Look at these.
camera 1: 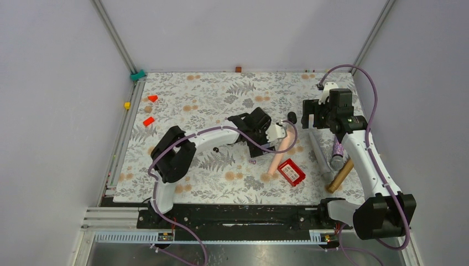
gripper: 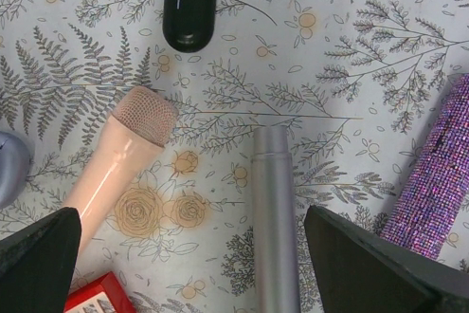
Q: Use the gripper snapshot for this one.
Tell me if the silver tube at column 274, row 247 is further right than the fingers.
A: Yes
